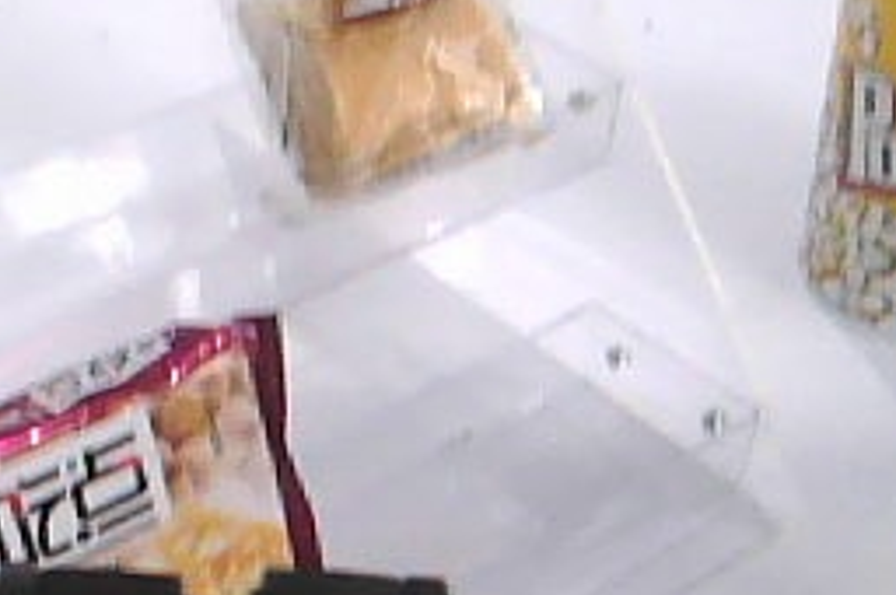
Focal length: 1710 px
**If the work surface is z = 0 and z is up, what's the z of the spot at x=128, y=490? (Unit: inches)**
4.1

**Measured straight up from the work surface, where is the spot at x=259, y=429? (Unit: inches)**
4.0

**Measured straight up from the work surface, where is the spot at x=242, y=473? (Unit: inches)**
3.7

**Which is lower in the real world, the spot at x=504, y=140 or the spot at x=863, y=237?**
spot at x=863, y=237

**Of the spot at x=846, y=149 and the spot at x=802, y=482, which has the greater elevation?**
spot at x=846, y=149

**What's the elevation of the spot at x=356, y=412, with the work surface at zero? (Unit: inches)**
0.0

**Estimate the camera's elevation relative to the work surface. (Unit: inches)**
16.4

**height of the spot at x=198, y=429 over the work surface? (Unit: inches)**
4.4

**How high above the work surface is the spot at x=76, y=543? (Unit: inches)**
3.9

